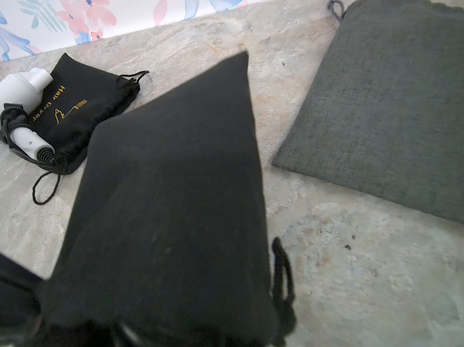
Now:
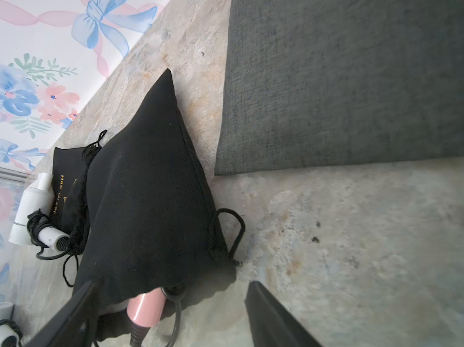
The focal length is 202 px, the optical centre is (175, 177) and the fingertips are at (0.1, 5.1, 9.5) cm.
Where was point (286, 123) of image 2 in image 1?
[363, 152]
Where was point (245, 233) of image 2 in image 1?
[284, 222]
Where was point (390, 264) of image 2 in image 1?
[401, 281]
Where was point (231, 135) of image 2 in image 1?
[304, 139]
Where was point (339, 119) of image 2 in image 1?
[406, 168]
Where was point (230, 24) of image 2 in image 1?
[330, 55]
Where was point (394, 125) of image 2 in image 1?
[443, 189]
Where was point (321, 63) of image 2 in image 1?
[400, 124]
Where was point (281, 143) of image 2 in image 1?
[351, 165]
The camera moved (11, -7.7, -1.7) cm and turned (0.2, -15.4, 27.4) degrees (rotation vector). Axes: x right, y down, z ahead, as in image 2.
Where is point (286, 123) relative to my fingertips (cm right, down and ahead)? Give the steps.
Match in image 1: (363, 152)
Lens distortion: small
Without the rotation = (363, 152) rotated by (-0.2, 15.4, -27.4) degrees = (448, 14)
Parallax in x = 448 - 286 = 162 px
Pixels from centre = 448 - 175 = 273 px
Depth = (focal length · move right - pixels from centre · move ahead) / parallax = (202 · 11 - 273 · (-1.7)) / 162 = (2222 - (-464.1)) / 162 = 2686.1 / 162 = 16.6 cm
Right of the camera ≈ 9.3 cm
Down from the camera ≈ -4.1 cm
From the fingertips = (right, down, depth) - fingertips = (9.3, -4.1, 16.6) - (0.1, 5.1, 9.5) = (9.2, -9.2, 7.1) cm
If I closed now, would that point be between the fingertips? no
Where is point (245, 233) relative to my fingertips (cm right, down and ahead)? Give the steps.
Match in image 1: (284, 222)
Lens distortion: small
Without the rotation = (284, 222) rotated by (-0.2, 15.4, -27.4) degrees = (378, 150)
Parallax in x = 378 - 245 = 133 px
Pixels from centre = 378 - 175 = 203 px
Depth = (focal length · move right - pixels from centre · move ahead) / parallax = (202 · 11 - 203 · (-1.7)) / 133 = (2222 - (-345.1)) / 133 = 2567.1 / 133 = 19.3 cm
Right of the camera ≈ 6.7 cm
Down from the camera ≈ 5.0 cm
From the fingertips = (right, down, depth) - fingertips = (6.7, 5.0, 19.3) - (0.1, 5.1, 9.5) = (6.6, -0.1, 9.8) cm
If I closed now, would that point be between the fingertips? no
